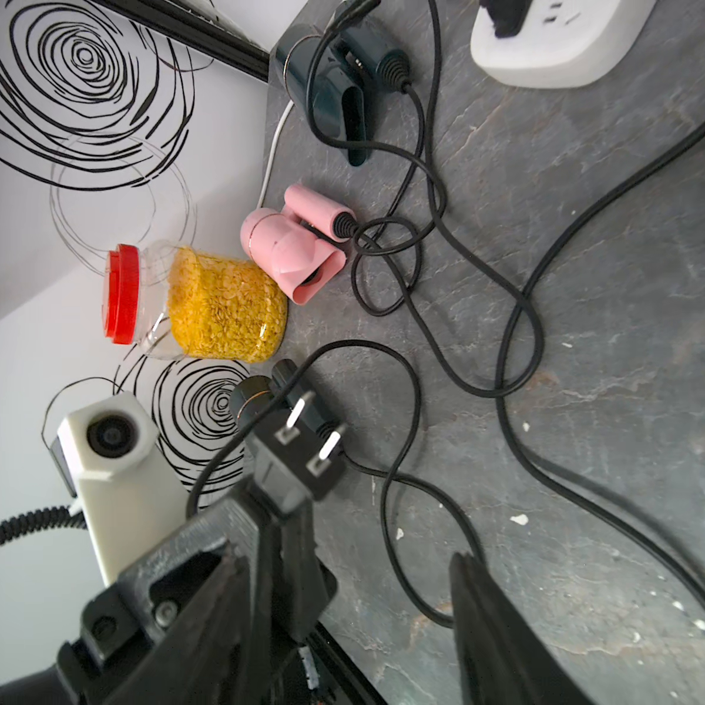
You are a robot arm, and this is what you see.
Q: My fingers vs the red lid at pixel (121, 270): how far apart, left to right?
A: Just about 25.0 cm to the left.
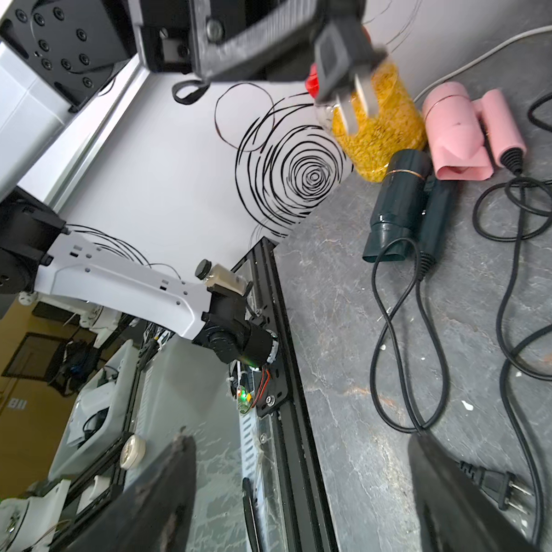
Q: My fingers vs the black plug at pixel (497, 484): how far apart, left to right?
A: Just about 15.7 cm to the right.
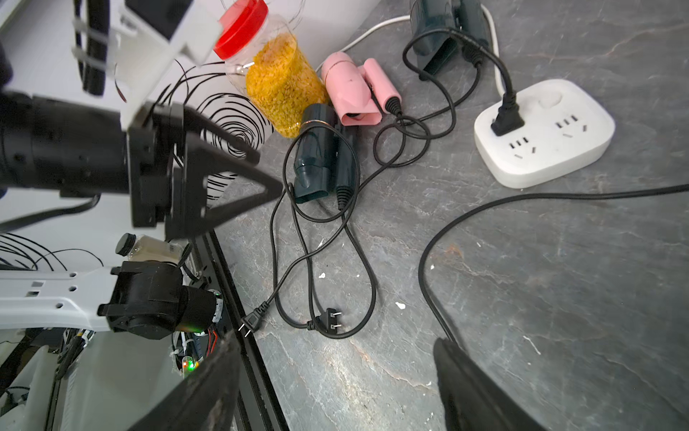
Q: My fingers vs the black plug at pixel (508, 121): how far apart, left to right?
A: Just about 17.8 cm to the right.
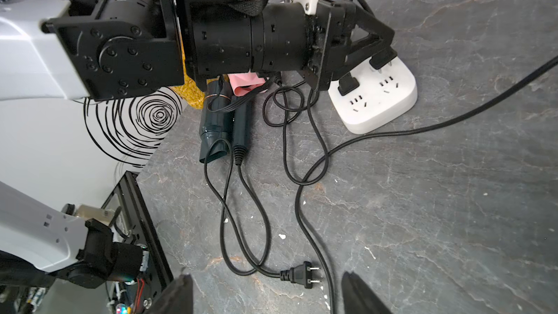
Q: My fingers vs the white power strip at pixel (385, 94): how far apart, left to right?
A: Just about 14.9 cm to the right.
